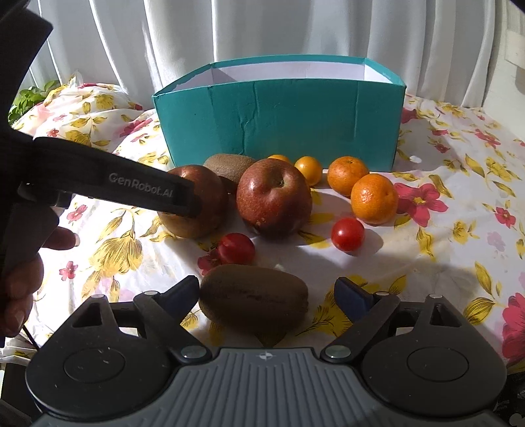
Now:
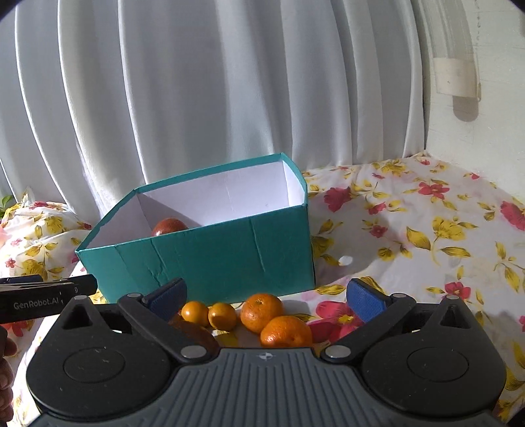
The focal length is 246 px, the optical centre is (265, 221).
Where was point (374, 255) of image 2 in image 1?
[440, 162]
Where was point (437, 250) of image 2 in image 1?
[489, 180]
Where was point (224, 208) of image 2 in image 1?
hidden
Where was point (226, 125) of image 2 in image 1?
[306, 27]
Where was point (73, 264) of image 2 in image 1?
[122, 138]
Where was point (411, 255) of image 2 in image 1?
[469, 174]
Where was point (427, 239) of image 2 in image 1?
[482, 169]
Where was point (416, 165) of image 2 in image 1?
[473, 116]
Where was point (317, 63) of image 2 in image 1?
out of view
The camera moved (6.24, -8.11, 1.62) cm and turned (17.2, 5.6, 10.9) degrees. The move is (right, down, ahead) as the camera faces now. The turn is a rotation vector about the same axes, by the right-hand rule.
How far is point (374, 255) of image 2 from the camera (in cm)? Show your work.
In image 1: (440, 162)
Lens distortion: too large to triangulate
Depth by eye ≈ 30.3 cm
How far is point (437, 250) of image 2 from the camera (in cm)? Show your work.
In image 1: (489, 180)
Lens distortion: too large to triangulate
Depth by eye ≈ 27.8 cm
